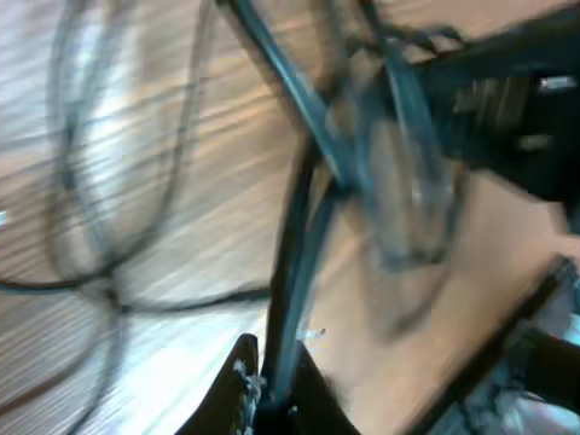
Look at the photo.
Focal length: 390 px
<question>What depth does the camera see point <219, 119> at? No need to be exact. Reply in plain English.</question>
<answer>About 24cm from the camera.</answer>
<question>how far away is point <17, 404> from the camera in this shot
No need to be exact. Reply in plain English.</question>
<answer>20cm.</answer>
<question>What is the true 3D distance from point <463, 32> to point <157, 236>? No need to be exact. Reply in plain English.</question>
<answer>I'd say 32cm.</answer>
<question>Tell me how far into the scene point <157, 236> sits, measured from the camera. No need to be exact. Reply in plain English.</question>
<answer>Estimated at 23cm.</answer>
